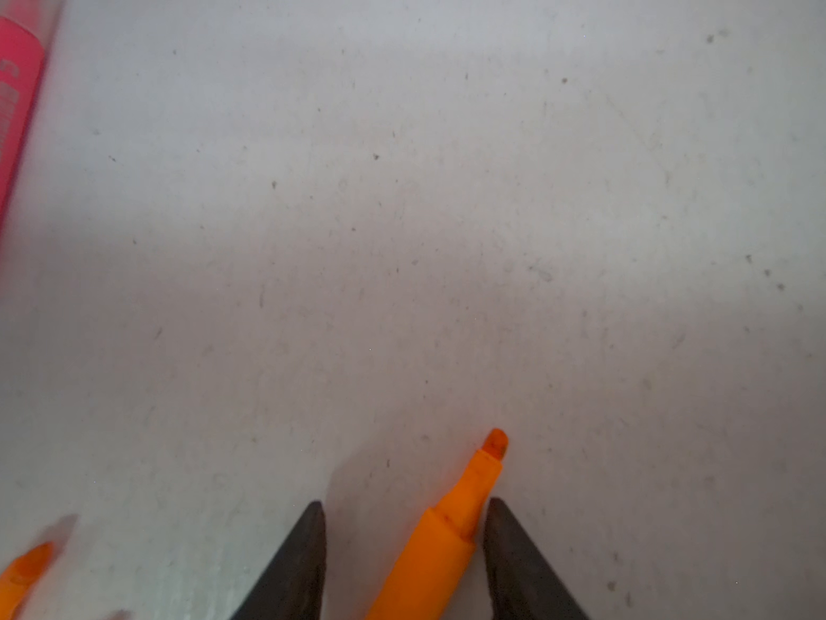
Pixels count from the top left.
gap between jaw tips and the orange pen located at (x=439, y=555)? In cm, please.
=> 1.2 cm
